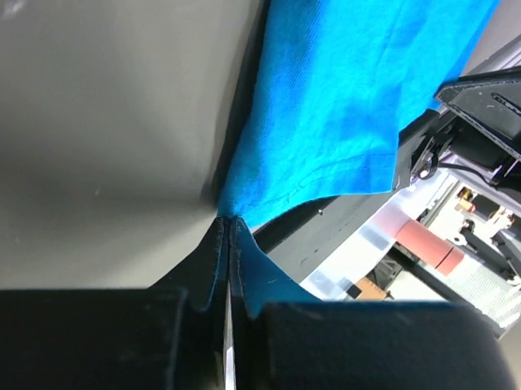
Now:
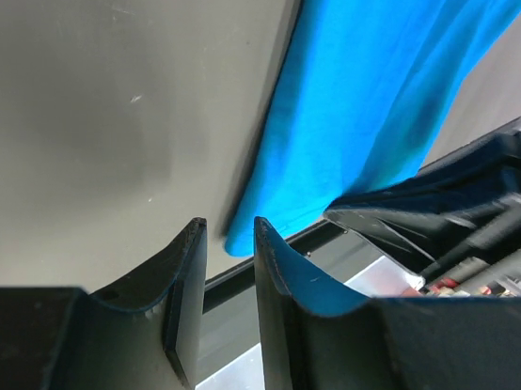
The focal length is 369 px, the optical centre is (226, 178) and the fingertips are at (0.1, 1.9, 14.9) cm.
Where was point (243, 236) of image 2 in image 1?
[242, 207]
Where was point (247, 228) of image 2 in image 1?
[250, 196]
